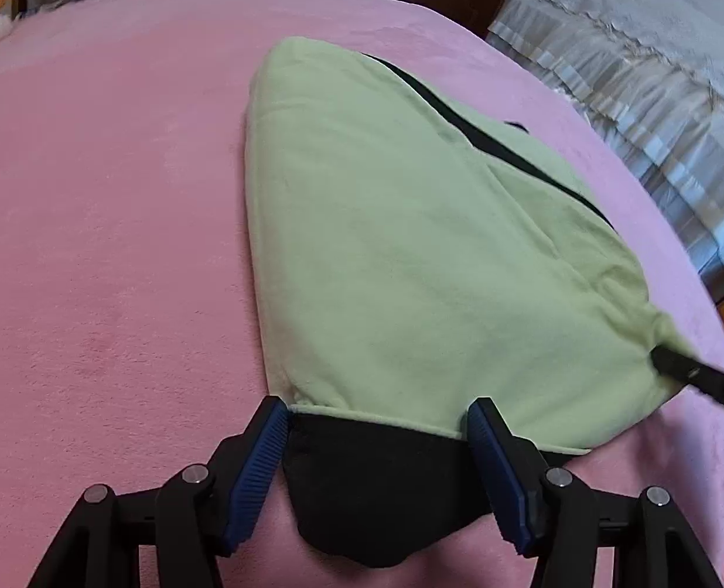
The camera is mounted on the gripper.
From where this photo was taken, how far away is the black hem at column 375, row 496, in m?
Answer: 0.099
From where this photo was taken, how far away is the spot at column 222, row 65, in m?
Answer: 0.317
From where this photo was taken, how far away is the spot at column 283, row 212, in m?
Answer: 0.141
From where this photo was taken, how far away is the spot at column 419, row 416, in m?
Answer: 0.111
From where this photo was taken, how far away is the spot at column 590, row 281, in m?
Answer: 0.190
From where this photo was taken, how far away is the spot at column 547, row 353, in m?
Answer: 0.145
